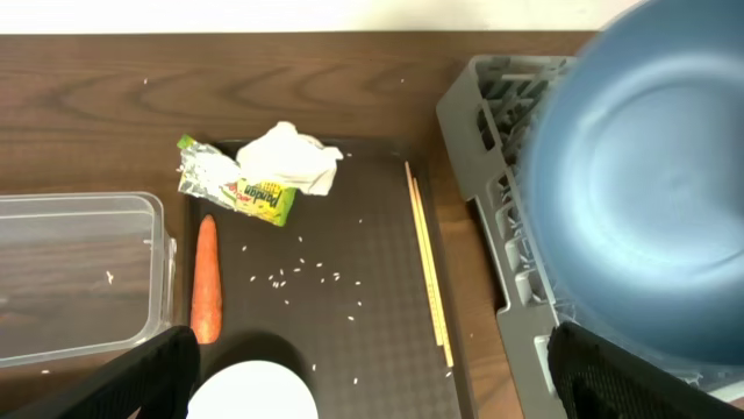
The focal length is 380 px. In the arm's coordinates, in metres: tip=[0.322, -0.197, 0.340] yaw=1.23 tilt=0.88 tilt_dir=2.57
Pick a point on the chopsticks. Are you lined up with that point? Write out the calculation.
Chopsticks: pixel (424, 262)
Spot straight below the gripper: (286, 359)
Error right in the image ≈ 0.159 m
Error up in the image ≈ 0.117 m
Image right, in the arm's axes = (cos(yaw), sin(yaw)) = (cos(1.23), sin(1.23)) = (0.334, 0.942)
Image up, in the arm's axes = (-sin(yaw), cos(yaw)) = (-0.942, 0.334)
Move = error right × image right + error up × image up = 0.159 × (0.334, 0.942) + 0.117 × (-0.942, 0.334) = (-0.057, 0.189) m
Target = tip + move = (0.322, -0.197) + (-0.057, 0.189) = (0.265, -0.008) m
Length of the move = √((-0.057)² + 0.189²) = 0.197 m
Lined up (within 0.02 m)? 0.197 ≥ 0.02, so no
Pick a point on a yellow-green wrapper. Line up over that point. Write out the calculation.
Yellow-green wrapper: pixel (233, 186)
Spot straight below the gripper: (286, 359)
Error right in the image ≈ -0.080 m
Error up in the image ≈ 0.183 m
Image right, in the arm's axes = (cos(yaw), sin(yaw)) = (cos(1.23), sin(1.23)) = (0.334, 0.942)
Image up, in the arm's axes = (-sin(yaw), cos(yaw)) = (-0.942, 0.334)
Move = error right × image right + error up × image up = -0.080 × (0.334, 0.942) + 0.183 × (-0.942, 0.334) = (-0.199, -0.014) m
Target = tip + move = (0.322, -0.197) + (-0.199, -0.014) = (0.123, -0.211) m
Length of the move = √((-0.199)² + (-0.014)²) = 0.199 m
Already lined up (within 0.02 m)? 0.199 ≥ 0.02, so no
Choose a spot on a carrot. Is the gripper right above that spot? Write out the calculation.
Carrot: pixel (206, 279)
Spot straight below the gripper: (286, 359)
Error right in the image ≈ -0.090 m
Error up in the image ≈ 0.074 m
Image right, in the arm's axes = (cos(yaw), sin(yaw)) = (cos(1.23), sin(1.23)) = (0.334, 0.942)
Image up, in the arm's axes = (-sin(yaw), cos(yaw)) = (-0.942, 0.334)
Move = error right × image right + error up × image up = -0.090 × (0.334, 0.942) + 0.074 × (-0.942, 0.334) = (-0.100, -0.060) m
Target = tip + move = (0.322, -0.197) + (-0.100, -0.060) = (0.222, -0.257) m
Length of the move = √((-0.100)² + (-0.060)²) = 0.117 m
Lined up (within 0.02 m)? 0.117 ≥ 0.02, so no
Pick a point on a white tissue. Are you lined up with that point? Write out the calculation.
White tissue: pixel (297, 157)
Spot straight below the gripper: (286, 359)
Error right in the image ≈ -0.012 m (measured in the arm's xy plane; from this camera angle, the point appears right of the landing spot)
Error up in the image ≈ 0.225 m
Image right, in the arm's axes = (cos(yaw), sin(yaw)) = (cos(1.23), sin(1.23)) = (0.334, 0.942)
Image up, in the arm's axes = (-sin(yaw), cos(yaw)) = (-0.942, 0.334)
Move = error right × image right + error up × image up = -0.012 × (0.334, 0.942) + 0.225 × (-0.942, 0.334) = (-0.216, 0.064) m
Target = tip + move = (0.322, -0.197) + (-0.216, 0.064) = (0.106, -0.133) m
Length of the move = √((-0.216)² + 0.064²) = 0.225 m
Lined up (within 0.02 m)? 0.225 ≥ 0.02, so no
